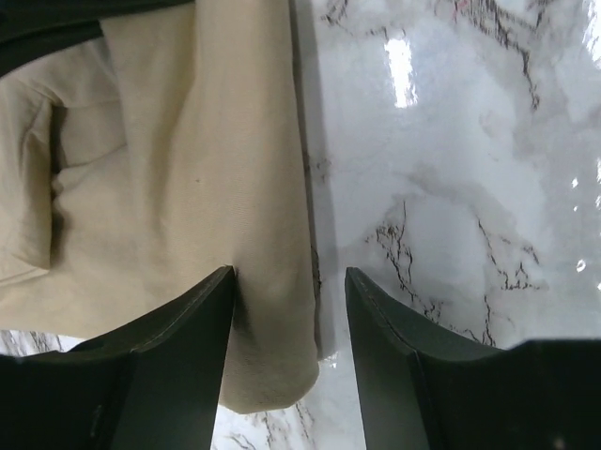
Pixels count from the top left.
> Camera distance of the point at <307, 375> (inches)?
6.2 inches.
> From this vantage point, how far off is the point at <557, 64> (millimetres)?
114 millimetres.
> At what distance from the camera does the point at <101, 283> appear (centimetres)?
21.1 centimetres.
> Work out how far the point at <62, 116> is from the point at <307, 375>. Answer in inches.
7.4 inches.
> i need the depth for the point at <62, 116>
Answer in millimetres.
200 millimetres.
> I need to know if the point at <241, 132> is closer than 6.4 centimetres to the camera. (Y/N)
N.
